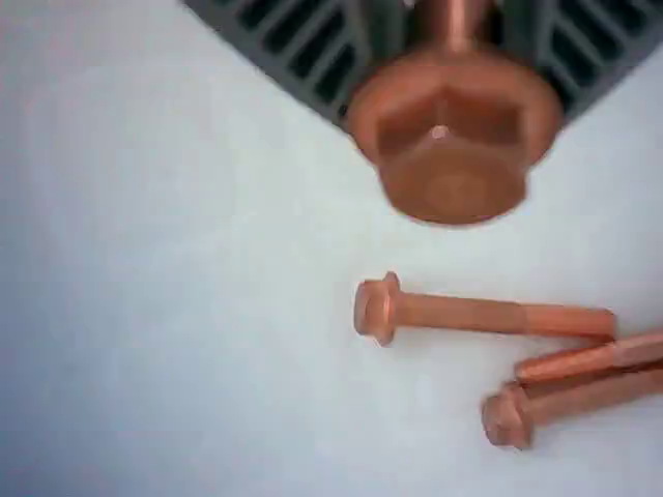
- estimated 3D distance, pixel x=440, y=391 to pixel x=622, y=124: 17.6 centimeters
- pixel x=440, y=391 depth value: 27.4 centimeters
- pixel x=622, y=124 range from camera: 24.8 centimeters
- sensor-to-pixel x=545, y=338 distance: 26.0 centimeters
- pixel x=481, y=341 distance to camera: 26.8 centimeters
